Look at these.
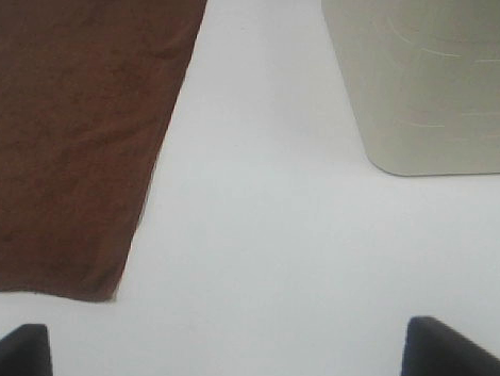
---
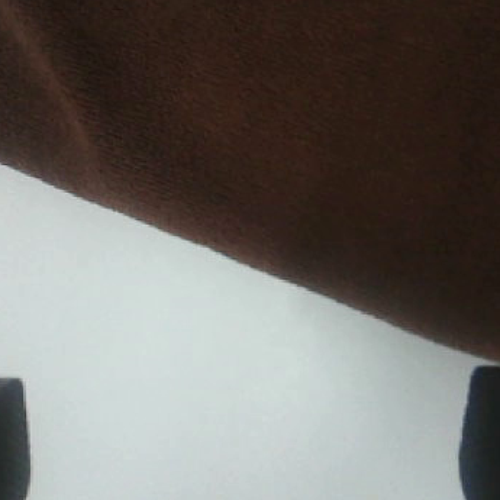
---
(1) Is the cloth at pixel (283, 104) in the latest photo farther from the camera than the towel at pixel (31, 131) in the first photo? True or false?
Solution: False.
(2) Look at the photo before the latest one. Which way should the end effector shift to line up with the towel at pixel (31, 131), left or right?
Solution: Left.
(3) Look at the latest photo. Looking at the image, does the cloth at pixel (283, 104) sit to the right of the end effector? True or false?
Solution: True.
